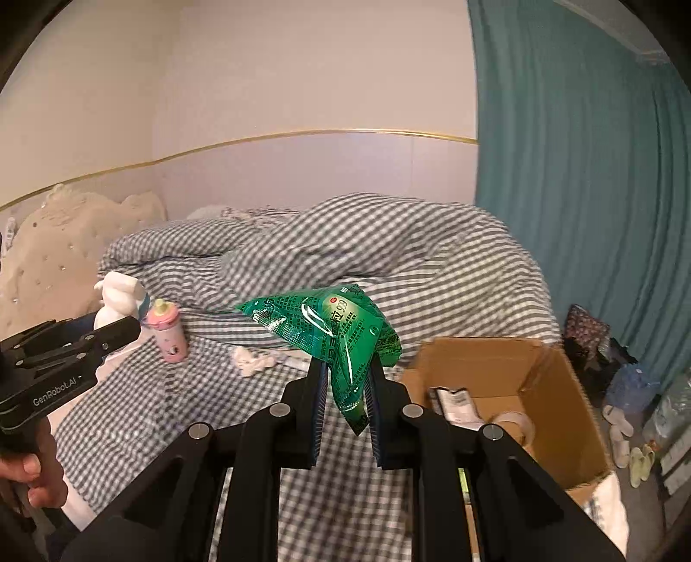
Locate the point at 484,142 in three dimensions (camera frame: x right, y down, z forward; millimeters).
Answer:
(705, -746, 1067)

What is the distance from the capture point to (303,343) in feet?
0.341

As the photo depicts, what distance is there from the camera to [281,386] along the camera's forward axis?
0.512m

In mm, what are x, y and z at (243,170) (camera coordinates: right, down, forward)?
(-577, -675, 1327)

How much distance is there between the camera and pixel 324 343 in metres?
0.101

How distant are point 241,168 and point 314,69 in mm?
691

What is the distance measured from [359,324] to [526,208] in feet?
5.018

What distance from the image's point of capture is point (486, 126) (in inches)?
40.35

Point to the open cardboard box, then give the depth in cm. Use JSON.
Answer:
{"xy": [557, 381], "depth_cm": 31.6}

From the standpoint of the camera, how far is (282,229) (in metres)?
0.524

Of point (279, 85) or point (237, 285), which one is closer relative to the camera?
point (237, 285)

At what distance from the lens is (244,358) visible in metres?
0.528

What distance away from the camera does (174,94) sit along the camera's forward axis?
1134 millimetres

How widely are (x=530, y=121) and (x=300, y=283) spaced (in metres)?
1.444

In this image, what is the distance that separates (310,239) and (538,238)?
1.409 meters

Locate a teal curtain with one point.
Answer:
(582,194)

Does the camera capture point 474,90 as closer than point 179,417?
No

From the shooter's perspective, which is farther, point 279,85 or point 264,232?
point 279,85

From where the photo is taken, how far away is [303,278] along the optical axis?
1.771 ft

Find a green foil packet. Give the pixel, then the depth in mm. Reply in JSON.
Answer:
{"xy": [340, 328], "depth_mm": 102}
